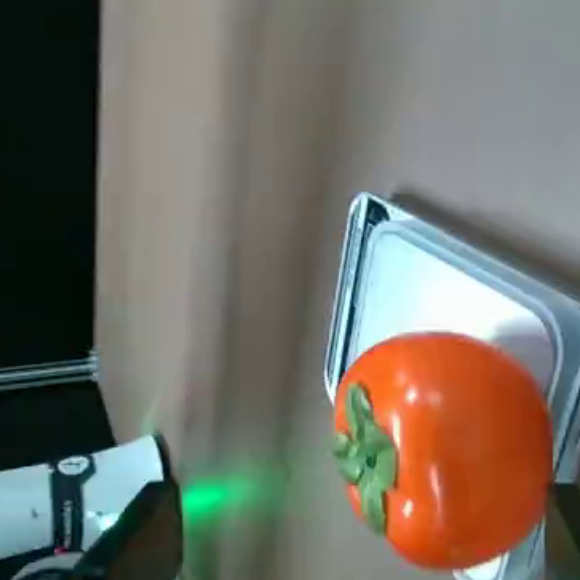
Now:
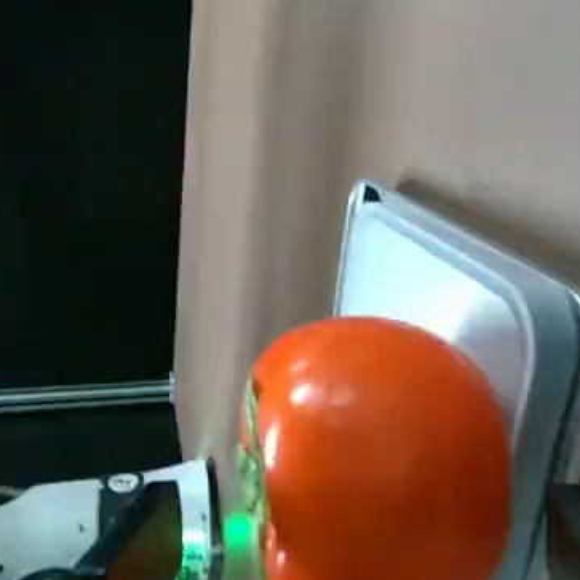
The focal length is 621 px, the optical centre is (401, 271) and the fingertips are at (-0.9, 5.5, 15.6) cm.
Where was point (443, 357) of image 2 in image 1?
[502, 362]
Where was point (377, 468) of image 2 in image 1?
[471, 447]
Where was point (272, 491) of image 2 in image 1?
[400, 466]
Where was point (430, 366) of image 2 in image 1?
[497, 370]
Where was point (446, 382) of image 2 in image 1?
[512, 381]
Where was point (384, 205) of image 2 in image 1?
[401, 223]
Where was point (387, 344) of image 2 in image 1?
[467, 356]
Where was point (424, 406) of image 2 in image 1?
[500, 400]
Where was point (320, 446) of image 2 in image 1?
[432, 433]
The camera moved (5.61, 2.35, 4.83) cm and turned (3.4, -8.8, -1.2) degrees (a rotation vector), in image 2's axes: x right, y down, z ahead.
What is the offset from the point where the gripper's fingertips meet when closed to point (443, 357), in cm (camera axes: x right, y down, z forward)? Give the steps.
In image 1: (502, 362)
Lens distortion: small
Without the rotation = (502, 362) rotated by (-3.4, 8.8, 1.2) degrees = (602, 408)
Disparity in x = 602 - 443 = 159 px
Pixels from centre = 602 - 401 = 201 px
Depth = (focal length * move right - pixels from centre * move ahead) / disparity = (621 * 5.61 - 201 * 4.83) / 159 = (3483.81 - 970.83) / 159 = 2512.98 / 159 = 15.8 cm
Right of the camera = (x - centre x) * depth / focal length = (443 - 401) * 15.8 / 621 = 1.1 cm
Down from the camera = (y - centre y) * depth / focal length = (357 - 271) * 15.8 / 621 = 2.2 cm
From the fingertips = (right, down, depth) - fingertips = (1.1, 2.2, 15.8) - (-0.9, 5.5, 15.6) = (2.0, -3.3, 0.2) cm
Between the fingers? no
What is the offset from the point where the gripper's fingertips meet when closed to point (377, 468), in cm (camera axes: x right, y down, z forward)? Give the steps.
In image 1: (471, 447)
Lens distortion: small
Without the rotation = (471, 447) rotated by (-3.4, 8.8, 1.2) degrees = (568, 496)
Disparity in x = 568 - 377 = 191 px
Pixels from centre = 568 - 401 = 167 px
Depth = (focal length * move right - pixels from centre * move ahead) / disparity = (621 * 5.61 - 167 * 4.83) / 191 = (3483.81 - 806.61) / 191 = 2677.2 / 191 = 14.0 cm
Right of the camera = (x - centre x) * depth / focal length = (377 - 401) * 14.0 / 621 = -0.5 cm
Down from the camera = (y - centre y) * depth / focal length = (468 - 271) * 14.0 / 621 = 4.4 cm
From the fingertips = (right, down, depth) - fingertips = (-0.5, 4.4, 14.0) - (-0.9, 5.5, 15.6) = (0.4, -1.1, -1.6) cm
Between the fingers? maybe
